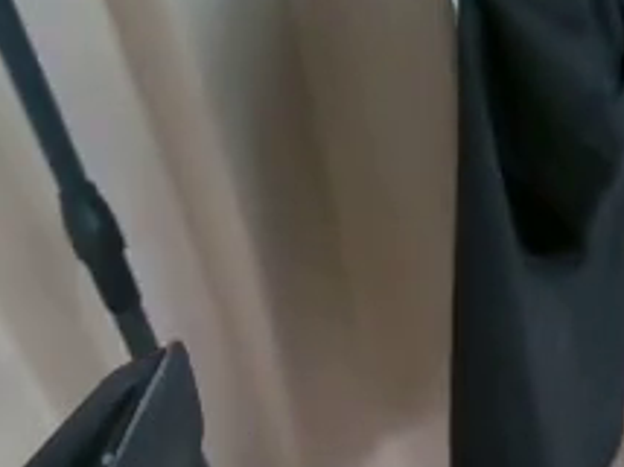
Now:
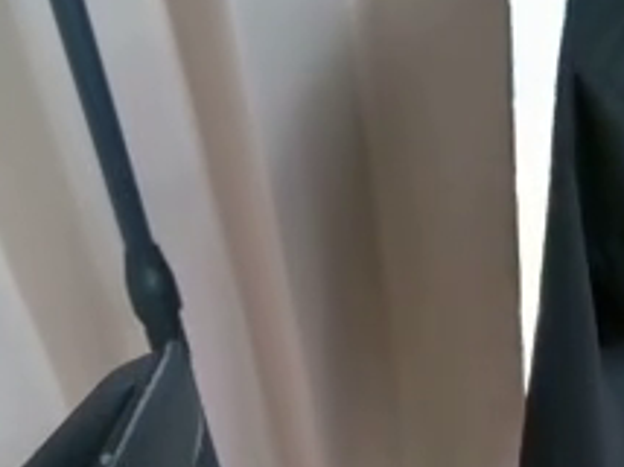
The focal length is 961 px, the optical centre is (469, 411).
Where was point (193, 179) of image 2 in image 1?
[121, 101]
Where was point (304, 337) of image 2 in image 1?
[254, 258]
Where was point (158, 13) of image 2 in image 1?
out of view
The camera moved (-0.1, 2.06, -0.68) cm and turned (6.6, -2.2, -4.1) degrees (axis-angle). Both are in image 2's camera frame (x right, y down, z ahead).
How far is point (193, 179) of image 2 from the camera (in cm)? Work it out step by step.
Same point in image 1: (121, 101)
Lens distortion: small
Without the rotation = (121, 101) rotated by (-6.6, 2.2, 4.1) degrees = (190, 201)
Shift in y = 201 − 179 = 22 px
Pixels from centre = 201 − 411 = -210 px
Depth = (focal length × move down − pixels from centre × move ahead) ÷ shift = (961 × 2.06 − (-210) × (-0.68)) ÷ 22 = (1979.66 − 142.8) ÷ 22 = 1836.86 ÷ 22 = 83.5 cm
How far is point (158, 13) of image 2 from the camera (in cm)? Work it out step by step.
Same point in image 1: out of view, so can't triangulate
Depth ≈ 76.0 cm
